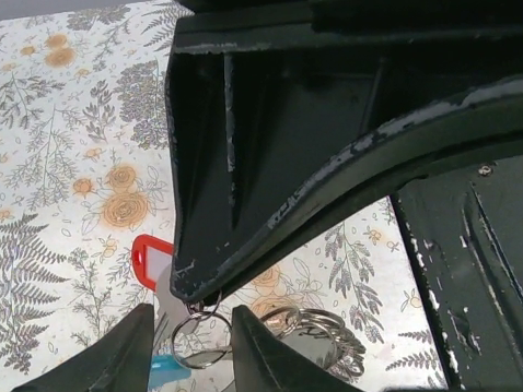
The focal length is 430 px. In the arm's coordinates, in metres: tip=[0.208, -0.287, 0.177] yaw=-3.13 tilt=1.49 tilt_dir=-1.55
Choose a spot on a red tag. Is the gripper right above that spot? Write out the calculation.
Red tag: at (152, 252)
Spot straight below the gripper: (189, 311)
Offset right in the image: about -0.016 m
Offset up in the image: about 0.029 m
Image right, in the arm's axes = (cos(yaw), sin(yaw)) = (cos(-3.13), sin(-3.13)) = (-1.000, -0.012)
Image up, in the arm's axes = (-sin(yaw), cos(yaw)) = (0.012, -1.000)
Move = offset right * image right + offset up * image up = -0.016 * (-1.000, -0.012) + 0.029 * (0.012, -1.000) = (0.016, -0.029) m
New position = tip + move = (0.208, -0.287) + (0.016, -0.029) = (0.224, -0.316) m
Length of the move = sqrt(0.016^2 + (-0.029)^2) = 0.033 m
Lined up (within 0.02 m)? 0.033 >= 0.02, so no
